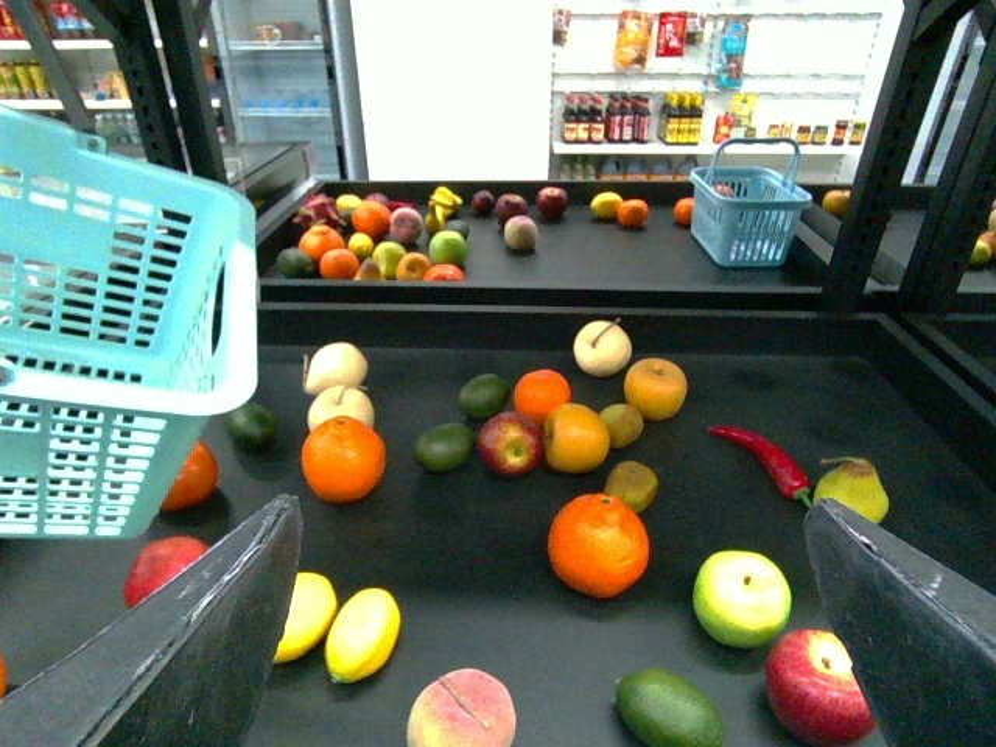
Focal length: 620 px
The axial distance from the jaws to the peach is 7.4 inches.
The lateral and vertical move bringing the gripper in line with the peach is 1.4 inches left and 14.1 inches down.
The forward offset of the avocado from the gripper's fingertips along the gripper's axis is 7.9 inches.
The horizontal and vertical correction to target the avocado is 4.8 inches right and 14.7 inches down.
